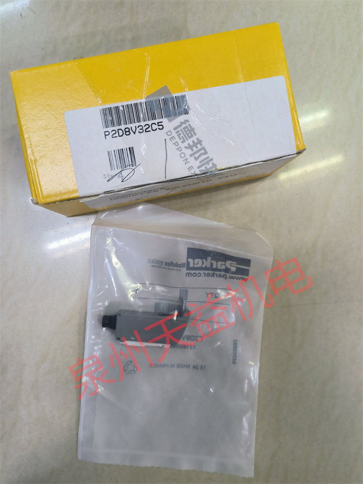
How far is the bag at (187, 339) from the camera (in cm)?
21.0
